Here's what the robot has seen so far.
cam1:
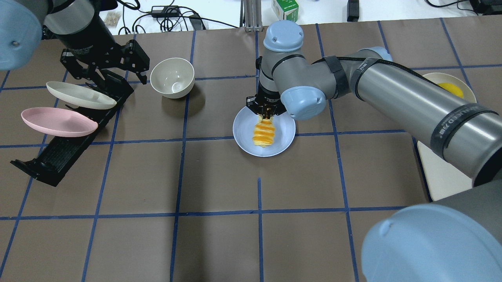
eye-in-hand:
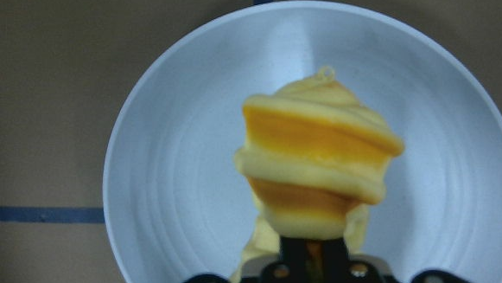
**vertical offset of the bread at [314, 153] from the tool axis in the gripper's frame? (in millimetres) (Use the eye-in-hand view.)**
up: 40 millimetres

